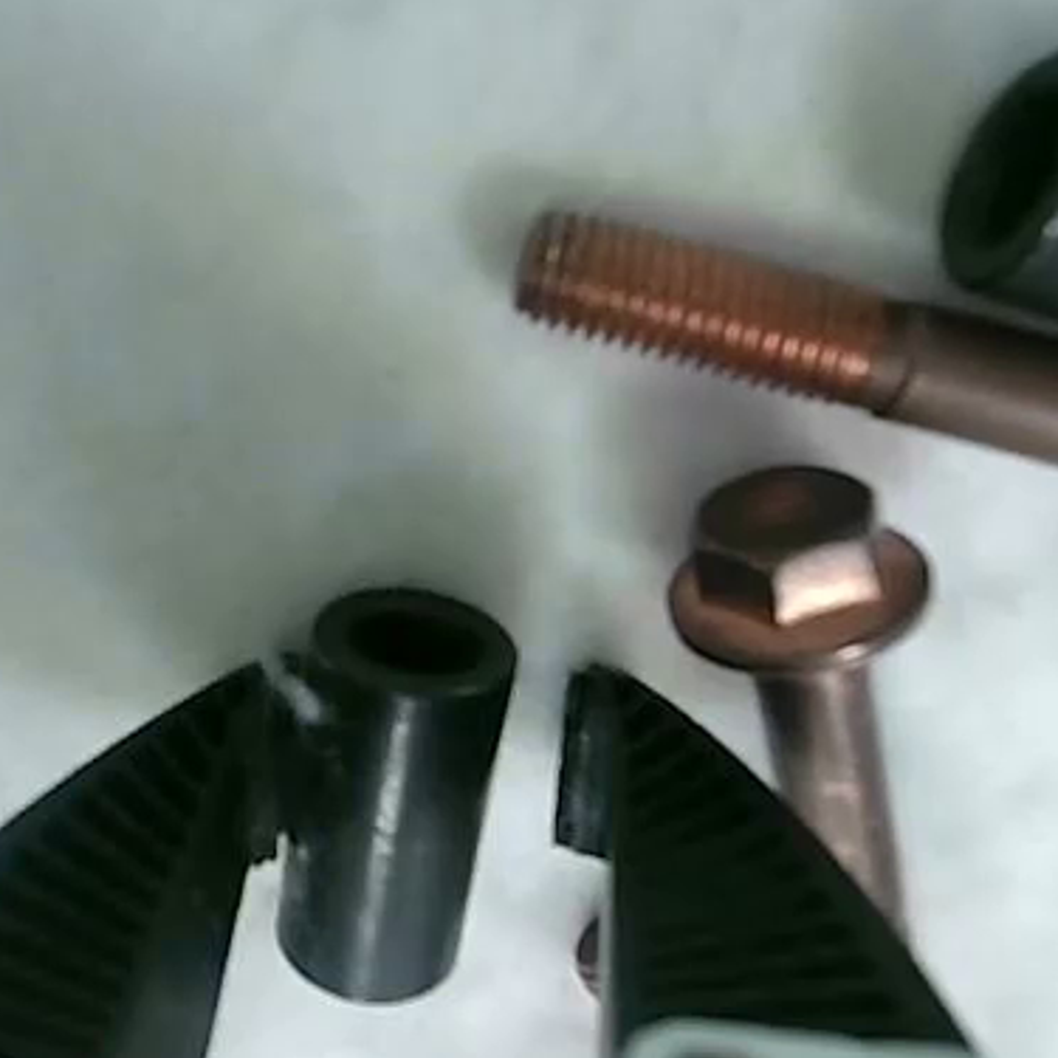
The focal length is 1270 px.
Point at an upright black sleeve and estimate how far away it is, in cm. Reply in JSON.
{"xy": [399, 805], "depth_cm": 11.1}
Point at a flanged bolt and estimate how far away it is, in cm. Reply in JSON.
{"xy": [808, 596], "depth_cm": 10.0}
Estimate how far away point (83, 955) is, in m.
0.09
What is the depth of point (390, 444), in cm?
11.2
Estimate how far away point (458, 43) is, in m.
0.10
